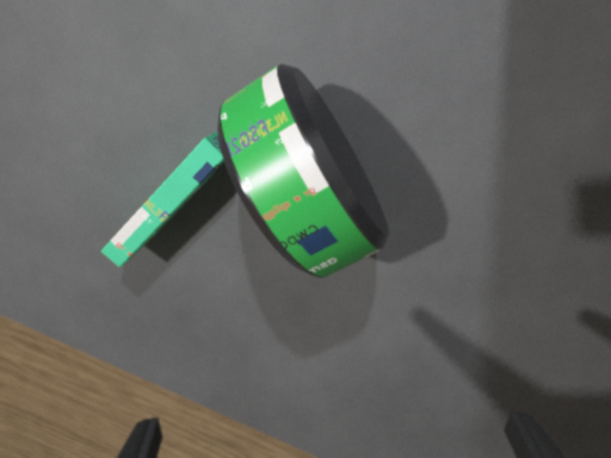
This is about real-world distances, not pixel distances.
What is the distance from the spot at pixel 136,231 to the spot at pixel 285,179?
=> about 109mm
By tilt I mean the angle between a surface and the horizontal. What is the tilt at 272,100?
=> about 50 degrees
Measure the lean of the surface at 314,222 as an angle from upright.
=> about 79 degrees
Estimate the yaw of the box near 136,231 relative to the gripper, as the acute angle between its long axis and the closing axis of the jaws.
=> about 45 degrees
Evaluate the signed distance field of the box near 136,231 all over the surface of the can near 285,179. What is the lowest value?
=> about 15mm
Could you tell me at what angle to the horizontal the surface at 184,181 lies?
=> about 0 degrees
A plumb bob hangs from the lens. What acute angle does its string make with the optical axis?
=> about 22 degrees
